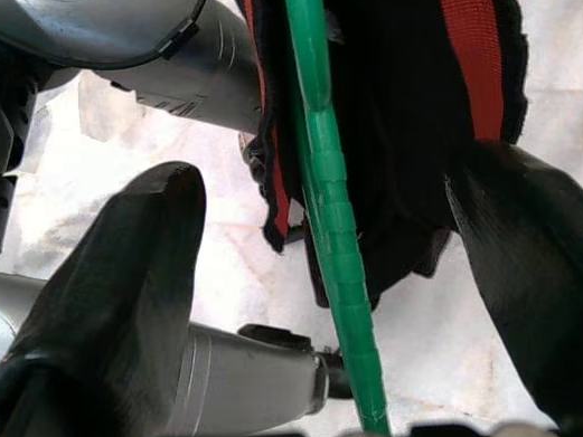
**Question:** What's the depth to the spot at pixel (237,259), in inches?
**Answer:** 33.5 in.

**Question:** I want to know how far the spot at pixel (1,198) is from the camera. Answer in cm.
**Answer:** 24.3 cm.

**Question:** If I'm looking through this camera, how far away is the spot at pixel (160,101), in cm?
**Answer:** 31.9 cm.

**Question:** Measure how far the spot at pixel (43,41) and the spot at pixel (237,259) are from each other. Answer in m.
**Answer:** 0.632 m.

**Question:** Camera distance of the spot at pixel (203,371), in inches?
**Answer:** 11.2 in.

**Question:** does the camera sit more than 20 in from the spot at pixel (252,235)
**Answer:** Yes.

